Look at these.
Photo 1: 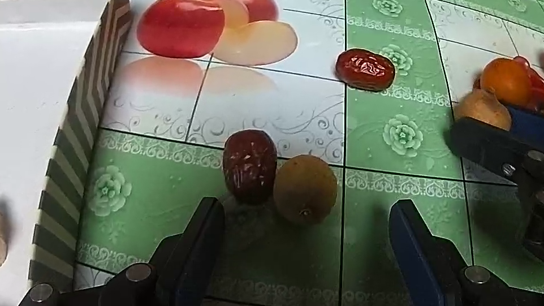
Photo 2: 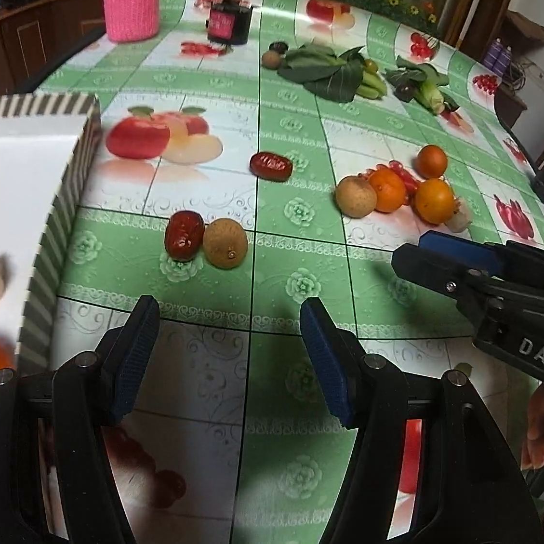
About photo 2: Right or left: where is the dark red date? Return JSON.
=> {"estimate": "left"}
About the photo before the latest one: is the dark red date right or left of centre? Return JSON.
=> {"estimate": "right"}
